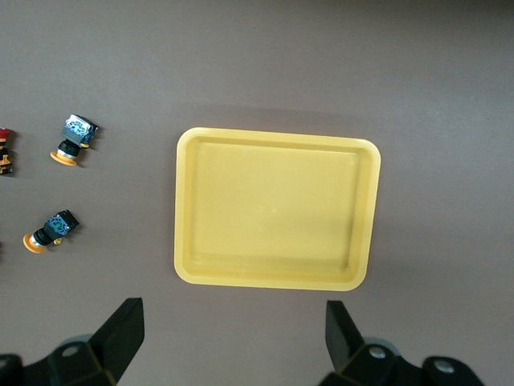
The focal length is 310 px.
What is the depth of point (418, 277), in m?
0.570
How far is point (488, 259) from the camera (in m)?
0.568
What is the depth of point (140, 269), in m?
0.554
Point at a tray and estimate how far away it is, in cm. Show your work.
Location: (278, 210)
Edge pixels: (174, 204), (373, 216)
Size in the image = √((373 − 174)² + (216 − 204)²) = 199 px
True size ≈ 32.7 cm
Depth = focal length × true size / size in the image = 310 × 32.7 / 199 = 50.9 cm
